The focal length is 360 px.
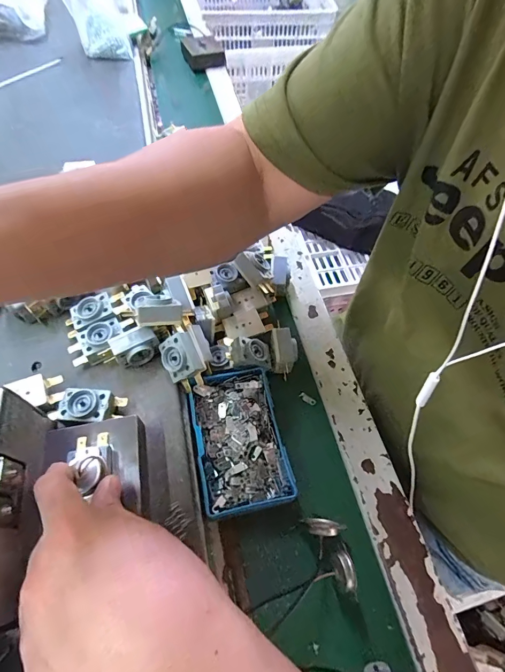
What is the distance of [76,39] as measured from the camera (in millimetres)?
698

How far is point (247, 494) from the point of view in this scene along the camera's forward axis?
0.930 ft

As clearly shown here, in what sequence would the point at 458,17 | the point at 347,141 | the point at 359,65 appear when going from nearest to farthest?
1. the point at 458,17
2. the point at 359,65
3. the point at 347,141

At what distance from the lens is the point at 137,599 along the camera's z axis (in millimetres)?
147

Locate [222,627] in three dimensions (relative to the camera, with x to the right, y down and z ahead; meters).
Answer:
(-0.012, 0.114, 0.140)

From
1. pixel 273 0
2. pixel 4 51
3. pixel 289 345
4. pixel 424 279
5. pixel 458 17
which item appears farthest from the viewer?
pixel 273 0

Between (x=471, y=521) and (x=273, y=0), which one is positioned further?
(x=273, y=0)

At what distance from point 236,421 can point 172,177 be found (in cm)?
20.3

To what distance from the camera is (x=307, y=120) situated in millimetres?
237

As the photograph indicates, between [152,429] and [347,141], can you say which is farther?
[152,429]

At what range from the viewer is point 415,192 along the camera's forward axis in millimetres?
258

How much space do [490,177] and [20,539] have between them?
1.135 feet

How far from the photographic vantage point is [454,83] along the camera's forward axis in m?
0.20

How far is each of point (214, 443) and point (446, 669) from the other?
21.9 cm

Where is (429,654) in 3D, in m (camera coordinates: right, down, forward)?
(0.120, 0.216, 0.243)

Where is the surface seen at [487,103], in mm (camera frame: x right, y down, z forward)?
(124, -123, 189)

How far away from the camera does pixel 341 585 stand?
248mm

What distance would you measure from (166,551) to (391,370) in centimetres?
24.1

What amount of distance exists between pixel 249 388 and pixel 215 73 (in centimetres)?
67.2

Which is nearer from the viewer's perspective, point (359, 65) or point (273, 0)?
point (359, 65)

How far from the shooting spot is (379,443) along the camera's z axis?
1.049 ft

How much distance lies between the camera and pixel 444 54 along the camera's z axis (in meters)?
0.19

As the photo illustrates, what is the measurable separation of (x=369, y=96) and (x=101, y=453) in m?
0.29
